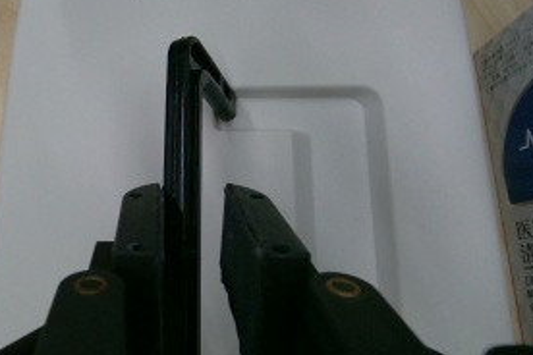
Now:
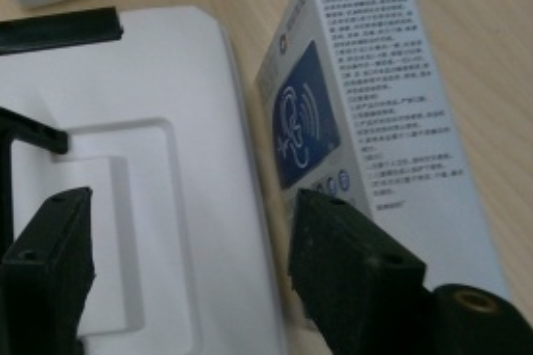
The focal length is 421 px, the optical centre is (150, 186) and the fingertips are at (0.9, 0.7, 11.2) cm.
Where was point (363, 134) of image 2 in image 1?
out of view
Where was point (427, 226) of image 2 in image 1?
out of view
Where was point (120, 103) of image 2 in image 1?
[311, 62]
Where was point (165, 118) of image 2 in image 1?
[370, 88]
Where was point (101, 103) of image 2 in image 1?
[284, 60]
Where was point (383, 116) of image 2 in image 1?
out of view
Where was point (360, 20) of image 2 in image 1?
out of view
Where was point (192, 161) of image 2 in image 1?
[403, 146]
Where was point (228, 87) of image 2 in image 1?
[463, 54]
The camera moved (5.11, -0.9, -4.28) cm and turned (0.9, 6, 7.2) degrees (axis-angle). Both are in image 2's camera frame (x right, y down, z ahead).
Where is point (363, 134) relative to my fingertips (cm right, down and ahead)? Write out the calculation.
Match in image 1: out of view, so can't triangulate
Estimated depth ≈ 13.5 cm
Right of the camera = (x − centre x) × depth ÷ focal length = (363 − 150) × 13.5 ÷ 421 = 6.8 cm
Down from the camera = (y − centre y) × depth ÷ focal length = (134 − 186) × 13.5 ÷ 421 = -1.7 cm
From the fingertips = (right, down, depth) − fingertips = (6.8, -1.7, 13.5) − (0.9, 0.7, 11.2) = (5.9, -2.4, 2.3) cm
Is that point where the fingertips would close? no
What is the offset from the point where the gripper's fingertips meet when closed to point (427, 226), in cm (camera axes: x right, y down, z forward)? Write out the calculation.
Match in image 1: out of view, so can't triangulate
Estimated depth ≈ 12.8 cm
Right of the camera = (x − centre x) × depth ÷ focal length = (427 − 150) × 12.8 ÷ 421 = 8.4 cm
Down from the camera = (y − centre y) × depth ÷ focal length = (226 − 186) × 12.8 ÷ 421 = 1.2 cm
From the fingertips = (right, down, depth) − fingertips = (8.4, 1.2, 12.8) − (0.9, 0.7, 11.2) = (7.5, 0.5, 1.6) cm
Is that point where the fingertips would close? no
